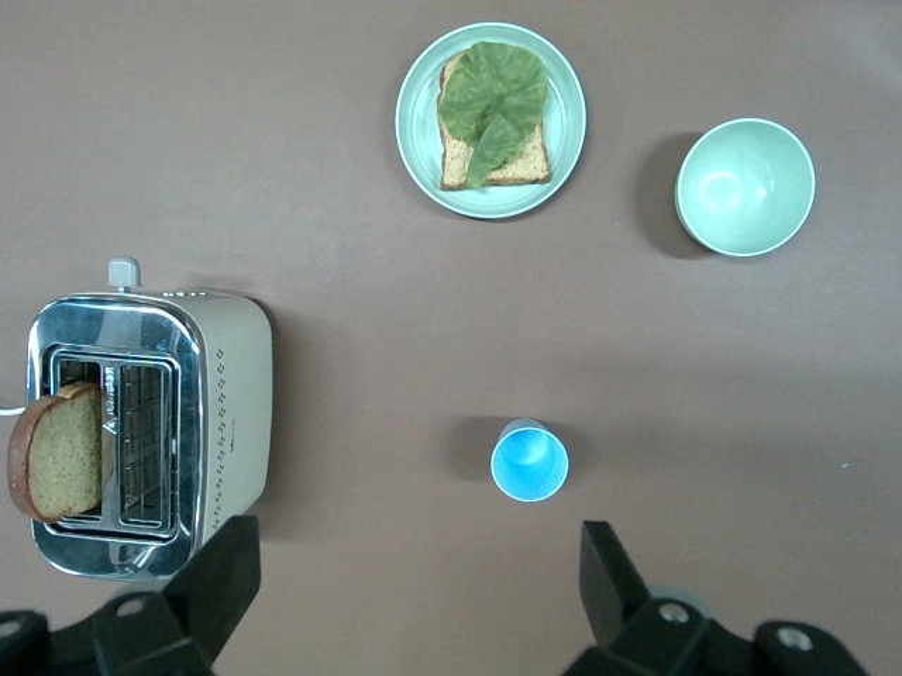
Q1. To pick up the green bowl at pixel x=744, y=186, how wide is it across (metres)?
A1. approx. 0.135 m

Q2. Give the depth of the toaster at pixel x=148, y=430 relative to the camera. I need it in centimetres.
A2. approx. 49.5 cm

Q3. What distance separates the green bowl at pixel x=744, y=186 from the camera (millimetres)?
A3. approx. 579 mm

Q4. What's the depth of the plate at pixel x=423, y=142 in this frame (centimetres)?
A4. approx. 58.8 cm

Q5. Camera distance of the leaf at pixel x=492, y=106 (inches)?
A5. approx. 22.2 in

